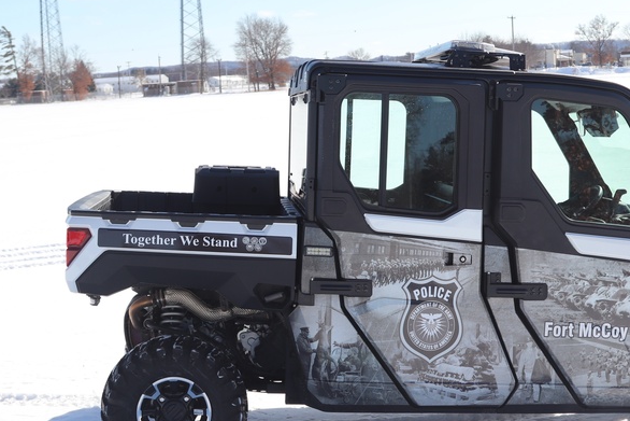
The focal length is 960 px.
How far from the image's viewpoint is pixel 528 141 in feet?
15.9

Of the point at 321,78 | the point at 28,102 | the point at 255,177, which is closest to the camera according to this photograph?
the point at 321,78

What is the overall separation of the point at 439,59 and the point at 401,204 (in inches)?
38.3

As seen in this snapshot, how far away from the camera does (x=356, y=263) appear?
16.0ft

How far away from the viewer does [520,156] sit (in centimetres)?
482

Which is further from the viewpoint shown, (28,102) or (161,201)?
(28,102)

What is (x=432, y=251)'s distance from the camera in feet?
15.9

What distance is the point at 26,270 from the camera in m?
10.9

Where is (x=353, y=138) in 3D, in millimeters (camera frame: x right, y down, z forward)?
(193, -363, 4827)

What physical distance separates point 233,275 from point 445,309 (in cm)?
111

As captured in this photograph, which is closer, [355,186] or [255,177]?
[355,186]

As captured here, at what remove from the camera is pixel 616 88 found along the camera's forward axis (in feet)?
16.0

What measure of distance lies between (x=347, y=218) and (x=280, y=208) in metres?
1.10

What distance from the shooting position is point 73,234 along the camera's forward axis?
499 cm

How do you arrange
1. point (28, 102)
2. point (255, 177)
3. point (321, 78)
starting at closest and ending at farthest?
point (321, 78)
point (255, 177)
point (28, 102)

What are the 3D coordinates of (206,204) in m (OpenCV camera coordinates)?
(-0.64, -0.04, 5.73)

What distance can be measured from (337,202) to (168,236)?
88 centimetres

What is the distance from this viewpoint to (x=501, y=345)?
16.2 ft

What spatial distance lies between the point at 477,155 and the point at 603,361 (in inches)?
51.3

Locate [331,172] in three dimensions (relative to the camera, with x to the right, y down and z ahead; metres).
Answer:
(0.08, -0.19, 4.82)

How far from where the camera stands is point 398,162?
482cm

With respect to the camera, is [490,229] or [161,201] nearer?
[490,229]

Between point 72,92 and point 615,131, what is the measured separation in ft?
231
